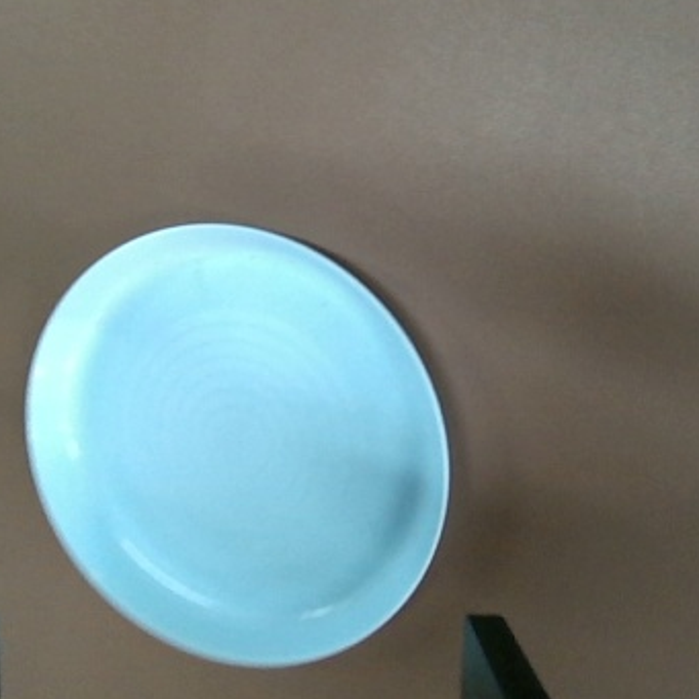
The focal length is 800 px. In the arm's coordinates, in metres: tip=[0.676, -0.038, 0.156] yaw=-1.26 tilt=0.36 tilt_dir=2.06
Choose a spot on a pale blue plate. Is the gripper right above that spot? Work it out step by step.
Pale blue plate: at (238, 443)
Spot straight below the gripper: (395, 433)
Gap right in the picture ≈ -0.067 m
Gap up in the picture ≈ -0.012 m
Picture right, in the arm's axes = (cos(yaw), sin(yaw)) = (cos(-1.26), sin(-1.26)) = (0.306, -0.952)
Picture up, in the arm's axes = (-sin(yaw), cos(yaw)) = (0.952, 0.306)
Move = gap right · picture right + gap up · picture up = -0.067 · (0.306, -0.952) + (-0.012) · (0.952, 0.306) = (-0.032, 0.060) m
Goal = tip + move = (0.676, -0.038) + (-0.032, 0.060) = (0.644, 0.022) m
Length of the move = √((-0.032)² + 0.060²) = 0.068 m
Lined up (within 0.02 m)? 0.068 ≥ 0.02, so no
